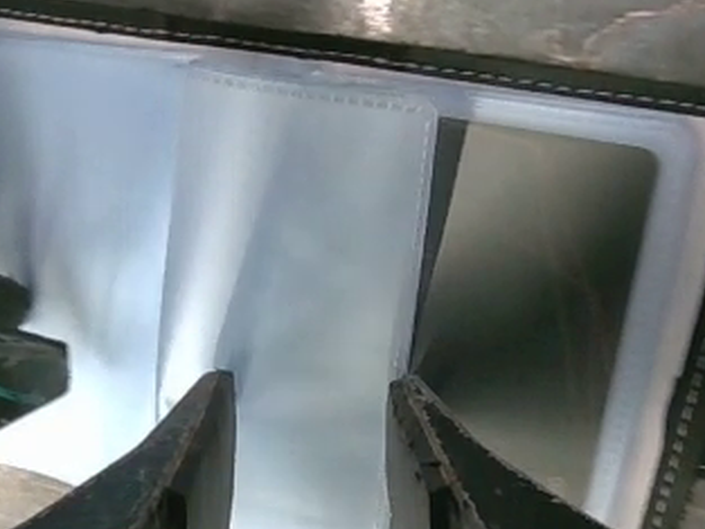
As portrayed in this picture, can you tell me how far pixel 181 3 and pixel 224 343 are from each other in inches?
2.44

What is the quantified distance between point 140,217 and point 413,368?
5.7cm

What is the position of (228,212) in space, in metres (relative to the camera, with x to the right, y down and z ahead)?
(-0.021, -0.009, 0.151)

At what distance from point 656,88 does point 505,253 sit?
34 mm

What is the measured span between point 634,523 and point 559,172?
6.1cm

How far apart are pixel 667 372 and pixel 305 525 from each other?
0.07 meters

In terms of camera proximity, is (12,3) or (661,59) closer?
(661,59)

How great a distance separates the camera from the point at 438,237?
0.14 m

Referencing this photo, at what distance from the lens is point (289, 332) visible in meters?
0.15

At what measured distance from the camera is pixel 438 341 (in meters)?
0.15

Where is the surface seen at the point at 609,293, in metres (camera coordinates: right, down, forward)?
(0.039, 0.005, 0.137)

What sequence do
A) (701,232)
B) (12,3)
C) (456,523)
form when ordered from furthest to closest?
(12,3)
(701,232)
(456,523)

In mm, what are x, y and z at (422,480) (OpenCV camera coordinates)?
(8, 25, 101)

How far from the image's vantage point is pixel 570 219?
0.14m

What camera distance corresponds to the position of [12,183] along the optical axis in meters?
0.17

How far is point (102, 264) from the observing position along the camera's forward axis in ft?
0.56

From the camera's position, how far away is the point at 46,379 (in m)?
0.17

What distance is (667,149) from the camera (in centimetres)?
13.0

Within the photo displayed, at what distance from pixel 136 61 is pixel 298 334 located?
0.184ft

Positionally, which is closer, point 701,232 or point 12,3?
point 701,232

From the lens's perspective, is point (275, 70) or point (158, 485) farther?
point (275, 70)

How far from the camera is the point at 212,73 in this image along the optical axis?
5.83 inches

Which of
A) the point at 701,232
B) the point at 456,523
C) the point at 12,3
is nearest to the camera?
the point at 456,523
